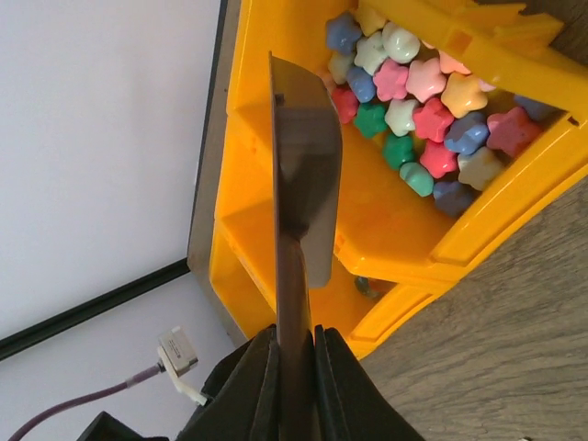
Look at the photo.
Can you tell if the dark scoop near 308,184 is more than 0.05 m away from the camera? yep
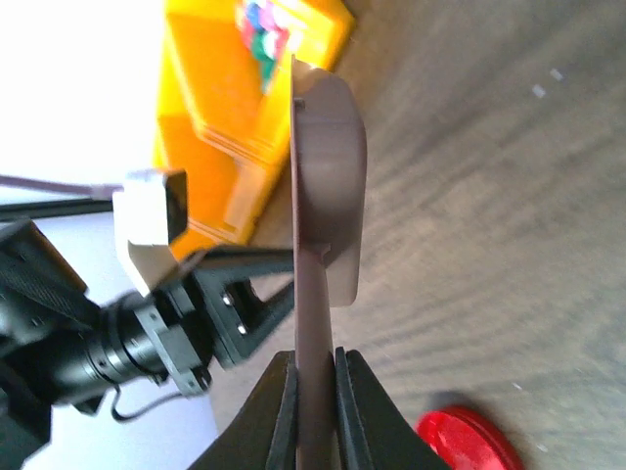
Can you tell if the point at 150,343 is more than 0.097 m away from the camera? yep
